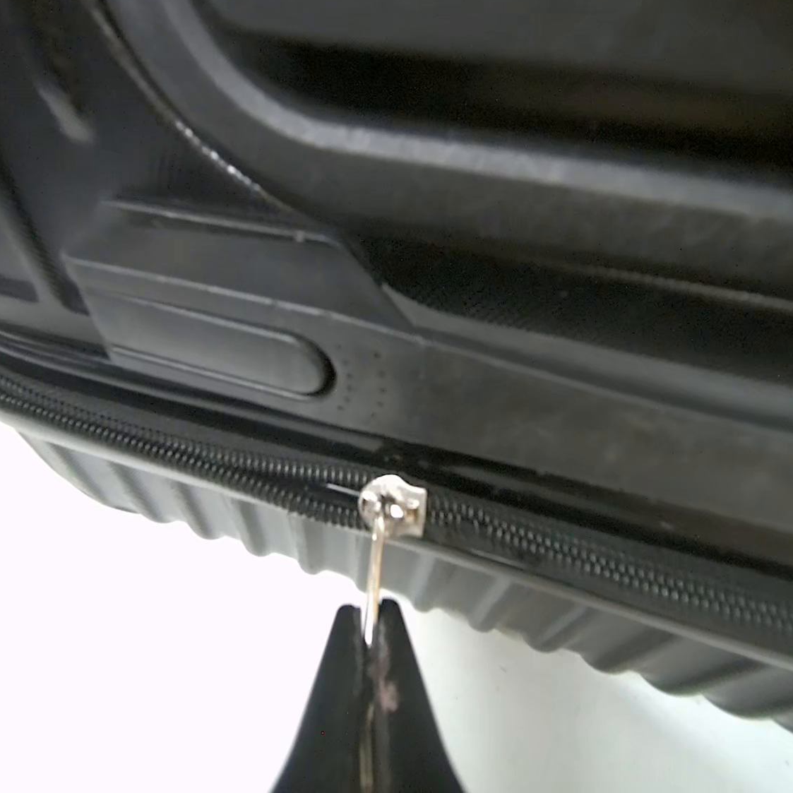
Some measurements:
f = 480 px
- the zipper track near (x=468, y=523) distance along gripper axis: 0.6 centimeters
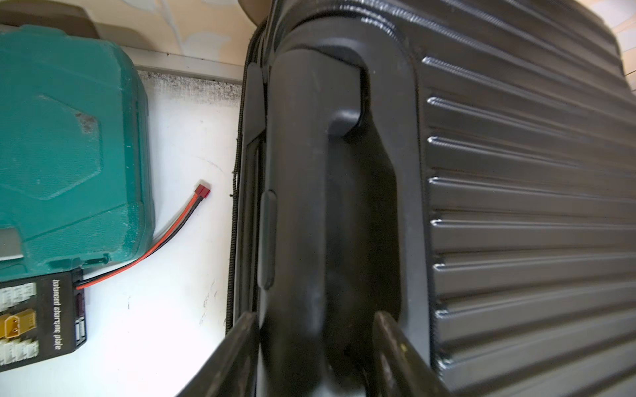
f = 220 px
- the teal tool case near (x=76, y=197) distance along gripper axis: 10.0 centimeters
